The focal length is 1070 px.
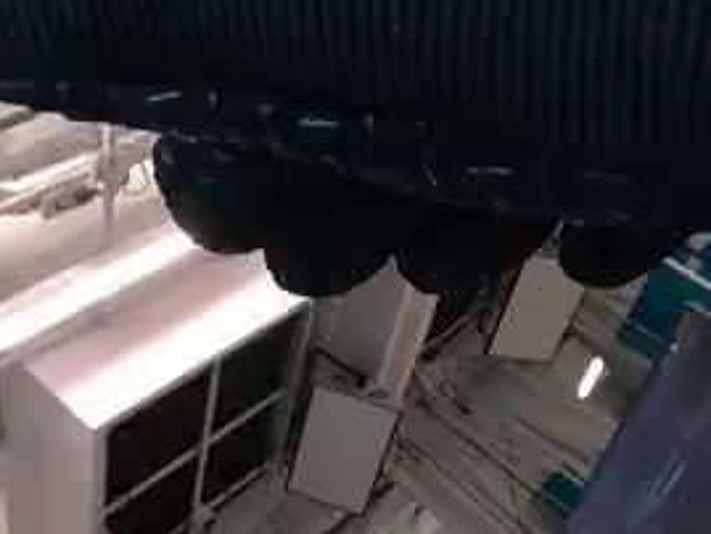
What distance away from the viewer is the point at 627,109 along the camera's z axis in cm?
6.6

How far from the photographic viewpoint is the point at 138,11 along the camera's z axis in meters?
0.08

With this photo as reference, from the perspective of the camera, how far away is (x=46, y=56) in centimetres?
8.3

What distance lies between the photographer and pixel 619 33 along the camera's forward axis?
6.4cm

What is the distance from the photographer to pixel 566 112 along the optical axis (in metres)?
0.07

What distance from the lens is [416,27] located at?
6.9 centimetres
